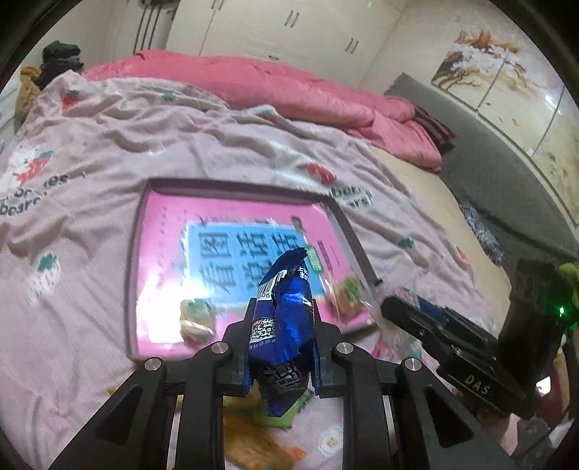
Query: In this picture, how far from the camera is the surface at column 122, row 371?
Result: Roughly 0.135 m from the viewpoint.
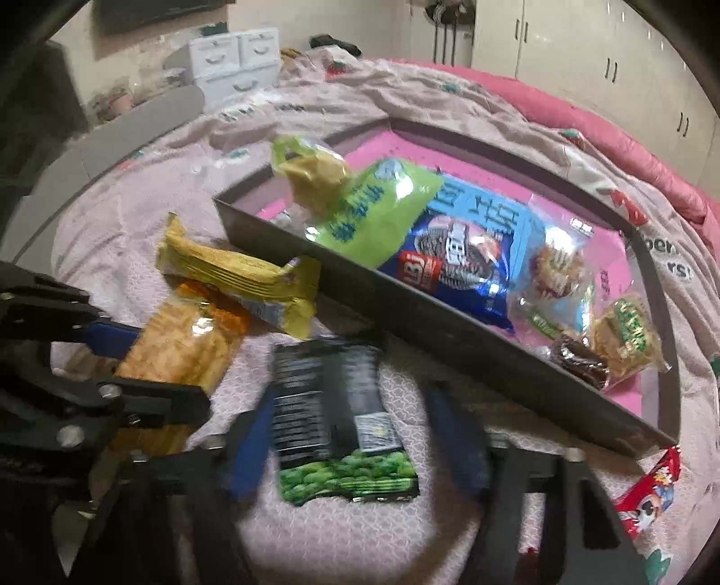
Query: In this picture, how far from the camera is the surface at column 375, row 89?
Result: Roughly 0.331 m from the viewpoint.
